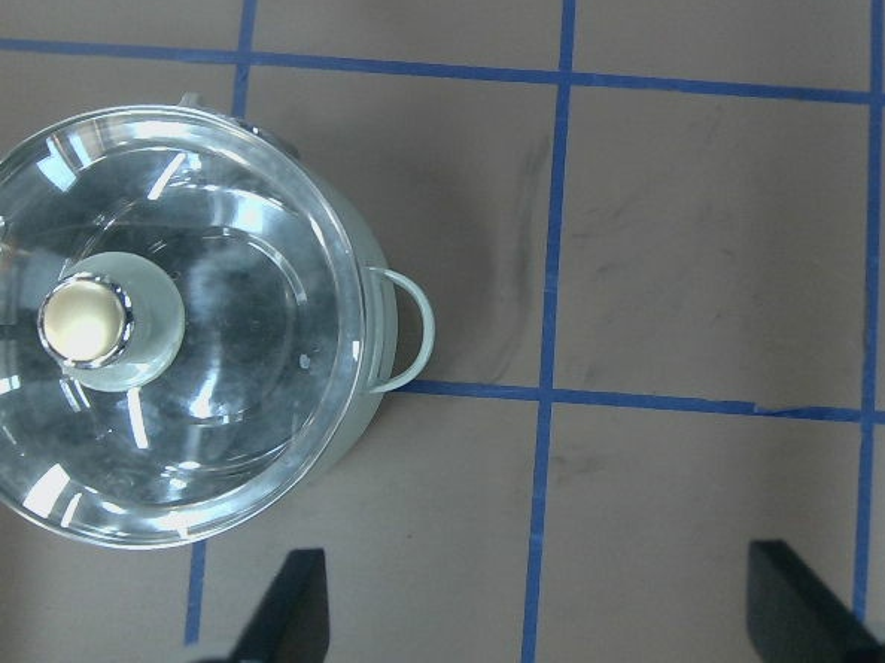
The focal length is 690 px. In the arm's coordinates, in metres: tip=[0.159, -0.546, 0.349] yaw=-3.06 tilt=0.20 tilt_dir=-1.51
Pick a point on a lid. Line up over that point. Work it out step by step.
Lid: pixel (224, 410)
Spot straight below the gripper: (497, 435)
Error right in the picture ≈ -0.158 m
Error up in the picture ≈ 0.025 m
Picture right, in the arm's axes = (cos(yaw), sin(yaw)) = (cos(-3.06), sin(-3.06)) = (-0.997, -0.082)
Picture up, in the arm's axes = (-sin(yaw), cos(yaw)) = (0.082, -0.997)
Move = error right · picture right + error up · picture up = -0.158 · (-0.997, -0.082) + 0.025 · (0.082, -0.997) = (0.160, -0.012) m
New position = tip + move = (0.159, -0.546) + (0.160, -0.012) = (0.319, -0.558) m
Distance to move = √(0.160² + (-0.012)²) = 0.160 m
Already lined up (within 0.02 m)? 0.160 ≥ 0.02, so no
